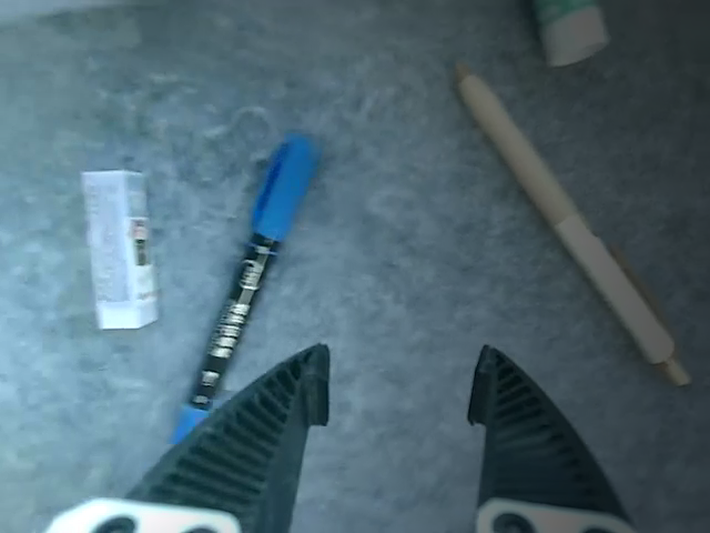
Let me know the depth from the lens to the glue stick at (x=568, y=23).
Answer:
roughly 0.174 m
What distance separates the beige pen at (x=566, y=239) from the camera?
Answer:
roughly 0.187 m
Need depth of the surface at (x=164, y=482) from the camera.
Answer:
roughly 0.082 m
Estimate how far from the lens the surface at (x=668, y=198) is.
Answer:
roughly 0.191 m
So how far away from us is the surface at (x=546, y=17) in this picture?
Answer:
roughly 0.180 m
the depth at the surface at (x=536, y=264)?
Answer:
roughly 0.195 m
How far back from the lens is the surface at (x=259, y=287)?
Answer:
roughly 0.197 m
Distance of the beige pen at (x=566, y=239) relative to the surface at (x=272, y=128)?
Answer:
roughly 0.121 m
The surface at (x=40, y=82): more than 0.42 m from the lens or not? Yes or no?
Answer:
no
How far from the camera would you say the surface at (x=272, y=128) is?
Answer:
roughly 0.197 m
